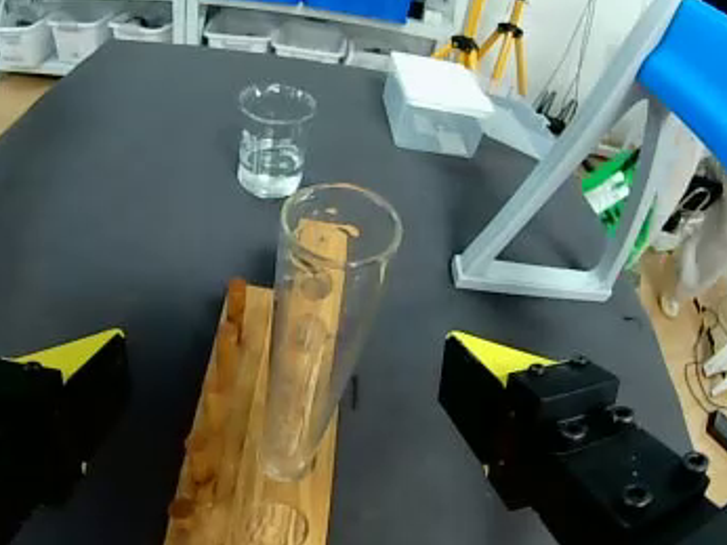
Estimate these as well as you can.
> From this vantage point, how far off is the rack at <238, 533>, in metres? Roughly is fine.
0.19 metres
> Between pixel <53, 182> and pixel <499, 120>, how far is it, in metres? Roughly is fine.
0.52 metres
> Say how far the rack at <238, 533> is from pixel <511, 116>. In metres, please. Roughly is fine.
0.57 metres
